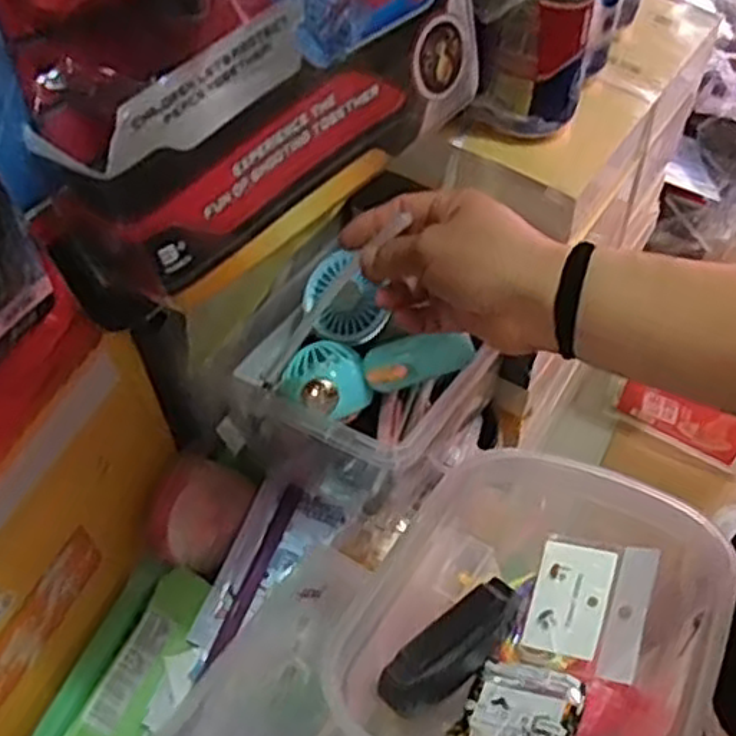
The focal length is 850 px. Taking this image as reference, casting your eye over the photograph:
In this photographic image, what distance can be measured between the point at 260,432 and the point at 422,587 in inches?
8.17

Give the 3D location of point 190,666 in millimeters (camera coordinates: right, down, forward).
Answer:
(-117, 198, 551)

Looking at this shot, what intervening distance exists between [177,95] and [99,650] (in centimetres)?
39.6

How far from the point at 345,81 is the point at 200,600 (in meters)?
0.389

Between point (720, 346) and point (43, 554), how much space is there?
0.366 meters

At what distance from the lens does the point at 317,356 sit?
1.738ft

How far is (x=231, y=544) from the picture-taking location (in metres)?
0.583

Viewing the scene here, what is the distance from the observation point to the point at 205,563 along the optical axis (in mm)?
569

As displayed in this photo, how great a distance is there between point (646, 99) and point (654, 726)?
41.3cm

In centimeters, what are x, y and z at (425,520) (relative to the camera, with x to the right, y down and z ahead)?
(3.0, 7.9, 42.9)

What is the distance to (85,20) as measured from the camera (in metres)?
0.243

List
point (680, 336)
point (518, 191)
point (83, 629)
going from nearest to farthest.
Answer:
point (680, 336) < point (83, 629) < point (518, 191)

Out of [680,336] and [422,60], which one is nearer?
[422,60]

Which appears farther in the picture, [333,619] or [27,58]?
[333,619]

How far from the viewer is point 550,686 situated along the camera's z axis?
15.75 inches

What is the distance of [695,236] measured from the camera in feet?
3.068

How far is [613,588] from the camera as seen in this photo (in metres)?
0.424

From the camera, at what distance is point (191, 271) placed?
0.856 ft

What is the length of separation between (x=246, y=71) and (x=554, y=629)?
0.309 meters

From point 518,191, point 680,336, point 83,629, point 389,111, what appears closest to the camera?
point 389,111

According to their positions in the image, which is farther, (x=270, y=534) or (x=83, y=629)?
(x=270, y=534)

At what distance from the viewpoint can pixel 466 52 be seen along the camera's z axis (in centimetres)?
30.8

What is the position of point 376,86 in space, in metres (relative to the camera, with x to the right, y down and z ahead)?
(0.004, -0.090, 0.289)
